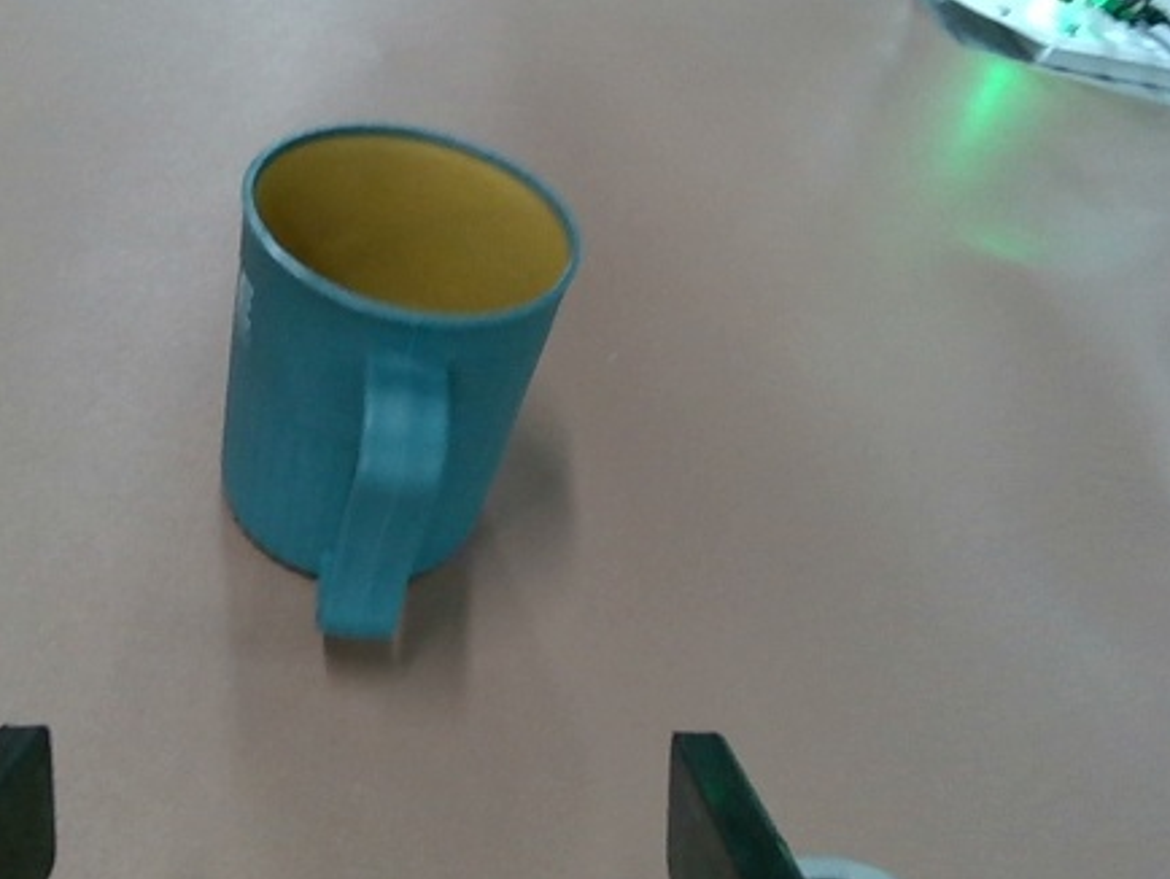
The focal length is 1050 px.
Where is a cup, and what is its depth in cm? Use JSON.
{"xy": [408, 262], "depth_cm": 28.7}
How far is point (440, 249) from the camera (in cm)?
28.4
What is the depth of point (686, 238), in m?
0.456
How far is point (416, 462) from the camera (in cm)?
21.0
